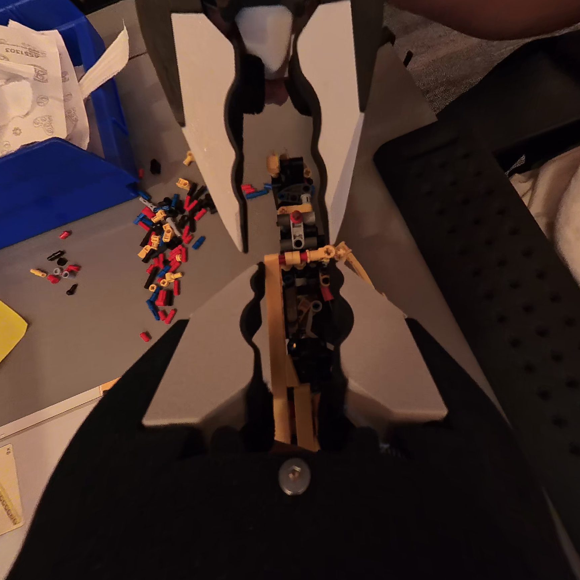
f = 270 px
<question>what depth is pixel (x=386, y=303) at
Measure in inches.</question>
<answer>3.9 in</answer>
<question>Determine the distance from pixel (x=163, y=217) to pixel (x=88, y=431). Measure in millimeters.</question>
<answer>275 mm</answer>
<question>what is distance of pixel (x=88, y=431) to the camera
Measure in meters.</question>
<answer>0.062 m</answer>
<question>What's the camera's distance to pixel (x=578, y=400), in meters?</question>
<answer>0.201 m</answer>
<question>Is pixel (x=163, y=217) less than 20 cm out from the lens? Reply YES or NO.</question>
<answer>NO</answer>
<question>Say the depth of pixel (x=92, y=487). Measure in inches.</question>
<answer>2.1 in</answer>
